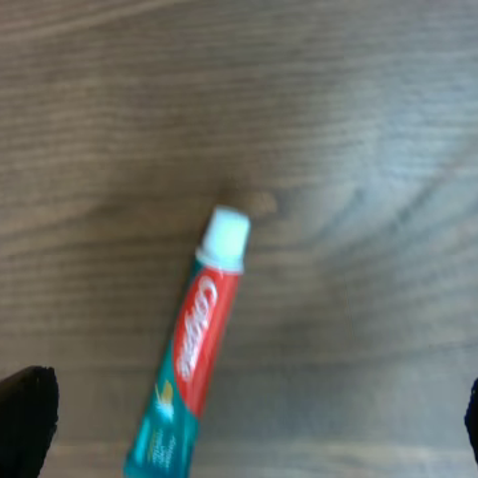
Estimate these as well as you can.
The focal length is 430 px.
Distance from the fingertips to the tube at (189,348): 105 mm.
